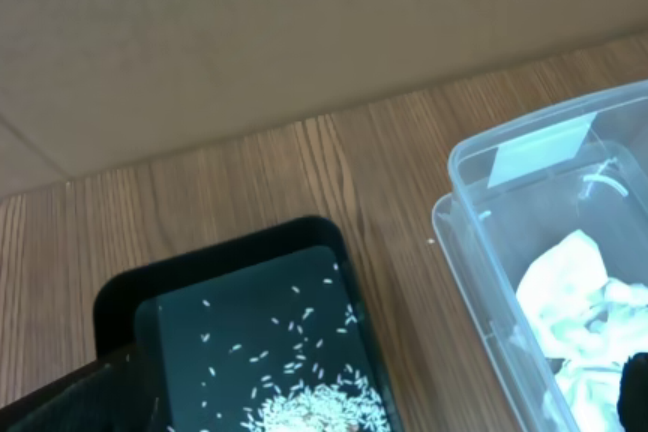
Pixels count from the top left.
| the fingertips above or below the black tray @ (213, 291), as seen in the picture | Below |
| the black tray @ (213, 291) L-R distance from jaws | Left: 14.4 cm |
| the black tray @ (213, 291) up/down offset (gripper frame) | Down: 16.8 cm |
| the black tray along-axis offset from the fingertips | 25.1 cm |
